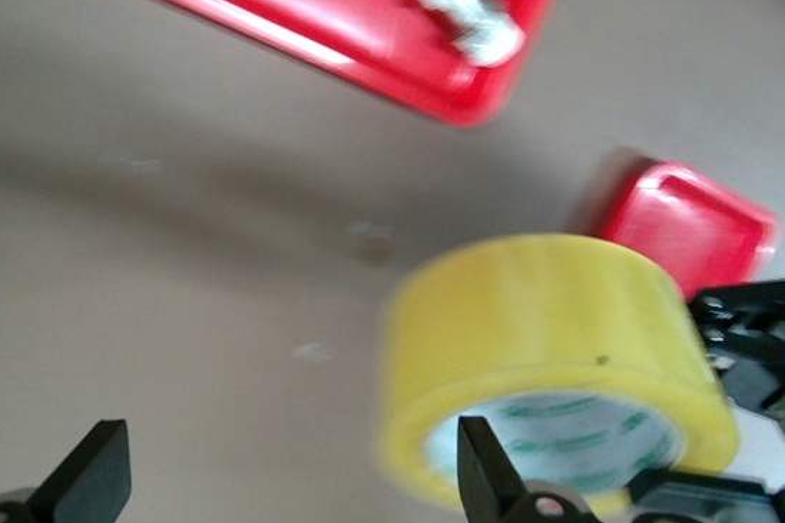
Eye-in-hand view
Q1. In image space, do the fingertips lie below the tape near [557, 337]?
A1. Yes.

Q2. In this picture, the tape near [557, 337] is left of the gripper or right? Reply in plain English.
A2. The tape near [557, 337]? right.

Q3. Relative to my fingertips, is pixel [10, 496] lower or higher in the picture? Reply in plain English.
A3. Pixel [10, 496] is lower in the picture.

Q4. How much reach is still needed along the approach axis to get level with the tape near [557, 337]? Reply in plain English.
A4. About 8.9cm along the axis.

